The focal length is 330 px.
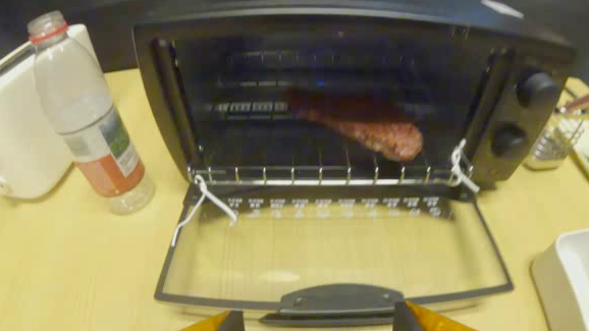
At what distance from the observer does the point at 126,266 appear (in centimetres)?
25.5

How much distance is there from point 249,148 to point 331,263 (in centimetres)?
15.7

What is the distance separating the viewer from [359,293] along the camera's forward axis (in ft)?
0.654

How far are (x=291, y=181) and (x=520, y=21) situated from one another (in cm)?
26.6

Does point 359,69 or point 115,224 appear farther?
point 359,69

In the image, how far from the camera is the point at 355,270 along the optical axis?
0.250 m

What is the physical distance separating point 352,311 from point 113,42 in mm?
629

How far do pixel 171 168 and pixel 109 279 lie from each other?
0.158m

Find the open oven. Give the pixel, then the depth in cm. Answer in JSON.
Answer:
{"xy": [349, 101], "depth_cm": 30.0}

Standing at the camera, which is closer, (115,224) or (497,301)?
(497,301)

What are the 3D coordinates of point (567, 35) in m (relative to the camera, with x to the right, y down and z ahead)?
(0.595, -0.333, 0.470)

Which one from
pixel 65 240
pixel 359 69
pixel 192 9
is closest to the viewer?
pixel 192 9

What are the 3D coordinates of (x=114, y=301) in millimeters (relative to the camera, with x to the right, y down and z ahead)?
(-157, 132, 227)

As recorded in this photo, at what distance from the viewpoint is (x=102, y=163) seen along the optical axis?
25.0cm

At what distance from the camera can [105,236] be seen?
0.280 meters

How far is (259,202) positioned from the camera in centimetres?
30.5

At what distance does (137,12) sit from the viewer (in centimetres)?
47.7

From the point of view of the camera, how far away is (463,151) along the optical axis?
0.265 m
